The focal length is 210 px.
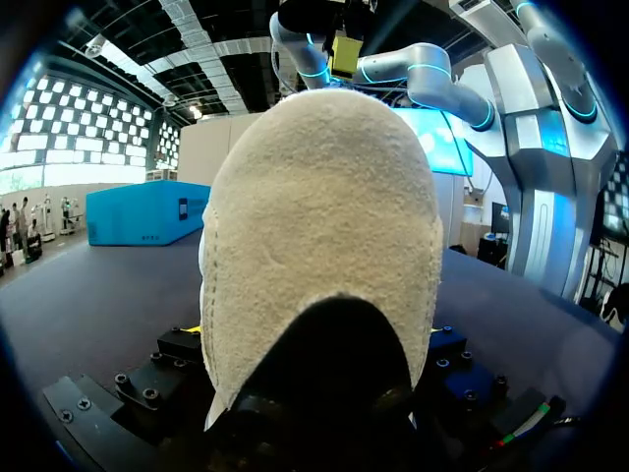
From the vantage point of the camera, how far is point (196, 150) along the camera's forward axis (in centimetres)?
213.7

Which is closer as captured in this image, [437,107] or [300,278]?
[300,278]

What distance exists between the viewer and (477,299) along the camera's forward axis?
0.179 metres

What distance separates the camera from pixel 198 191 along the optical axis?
0.549m

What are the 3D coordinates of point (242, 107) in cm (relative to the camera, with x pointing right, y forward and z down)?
(-203.0, 485.6, -383.8)

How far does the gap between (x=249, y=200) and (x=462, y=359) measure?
0.117 m

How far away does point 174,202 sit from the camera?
0.397m

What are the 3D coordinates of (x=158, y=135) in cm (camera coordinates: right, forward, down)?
(-451.2, 425.3, -309.7)

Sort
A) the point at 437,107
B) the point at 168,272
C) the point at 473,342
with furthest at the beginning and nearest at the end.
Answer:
the point at 437,107 → the point at 168,272 → the point at 473,342

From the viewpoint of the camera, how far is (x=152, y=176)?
10.204 feet

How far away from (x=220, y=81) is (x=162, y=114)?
243.1cm

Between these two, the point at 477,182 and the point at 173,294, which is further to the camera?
the point at 477,182

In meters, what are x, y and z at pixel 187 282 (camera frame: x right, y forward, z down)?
(-0.150, 0.213, 0.050)

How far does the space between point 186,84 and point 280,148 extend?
627.8 centimetres

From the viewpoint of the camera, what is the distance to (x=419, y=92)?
36.3cm

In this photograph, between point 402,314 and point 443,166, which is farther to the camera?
point 443,166

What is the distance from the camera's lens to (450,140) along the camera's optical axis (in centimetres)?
140.2

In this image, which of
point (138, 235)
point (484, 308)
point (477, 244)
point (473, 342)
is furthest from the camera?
point (477, 244)

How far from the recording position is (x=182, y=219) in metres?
0.447

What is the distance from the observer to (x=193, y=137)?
6.864ft

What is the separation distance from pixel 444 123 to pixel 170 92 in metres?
6.200

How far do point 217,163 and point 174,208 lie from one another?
7.018 feet

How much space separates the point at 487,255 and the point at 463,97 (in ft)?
7.185
